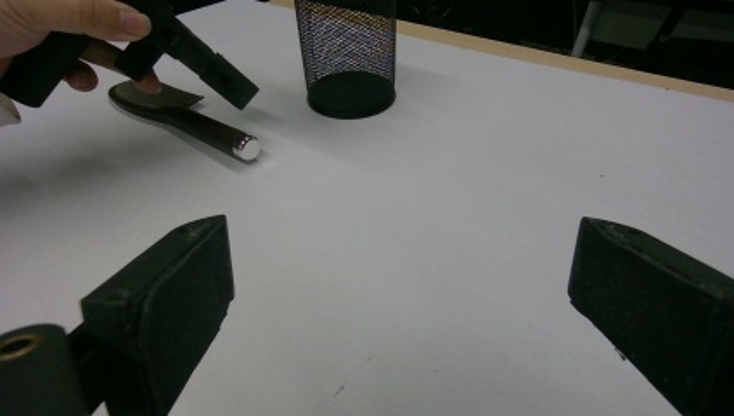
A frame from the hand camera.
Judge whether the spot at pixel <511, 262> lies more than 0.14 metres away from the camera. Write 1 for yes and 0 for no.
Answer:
1
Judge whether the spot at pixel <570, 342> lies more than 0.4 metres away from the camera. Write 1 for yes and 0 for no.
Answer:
0
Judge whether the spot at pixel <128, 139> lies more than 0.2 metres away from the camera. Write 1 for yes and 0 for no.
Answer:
1
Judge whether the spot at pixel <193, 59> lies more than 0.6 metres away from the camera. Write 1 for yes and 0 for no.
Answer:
0
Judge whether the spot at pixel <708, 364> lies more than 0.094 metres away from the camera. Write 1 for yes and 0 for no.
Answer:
0
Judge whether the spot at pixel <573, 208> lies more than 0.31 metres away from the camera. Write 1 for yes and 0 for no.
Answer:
0
